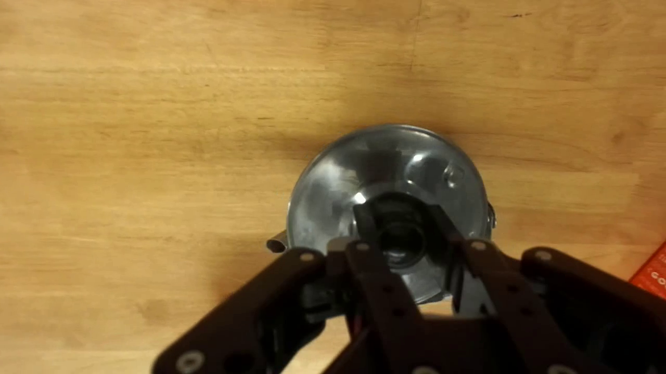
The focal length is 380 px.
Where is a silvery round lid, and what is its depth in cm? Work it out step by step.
Position in the image: (392, 157)
Endpoints: (292, 194), (480, 177)
Size in the image = √((480 - 292)² + (194 - 177)²) = 189 px
Actual size ≈ 8.6 cm
Distance = focal length × actual size / size in the image = 380 × 8.6 / 189 = 17.3 cm
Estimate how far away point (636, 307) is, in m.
0.096
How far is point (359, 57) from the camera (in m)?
0.276
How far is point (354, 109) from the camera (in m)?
0.295
